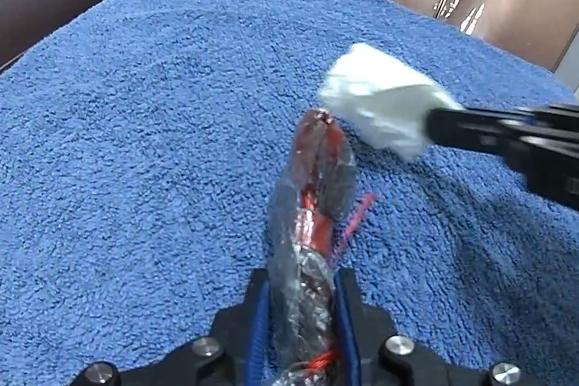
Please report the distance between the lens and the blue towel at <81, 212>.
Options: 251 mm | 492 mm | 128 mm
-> 128 mm
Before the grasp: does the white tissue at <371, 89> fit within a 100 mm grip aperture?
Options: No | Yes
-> Yes
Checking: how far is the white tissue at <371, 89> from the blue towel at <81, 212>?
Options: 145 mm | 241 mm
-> 145 mm
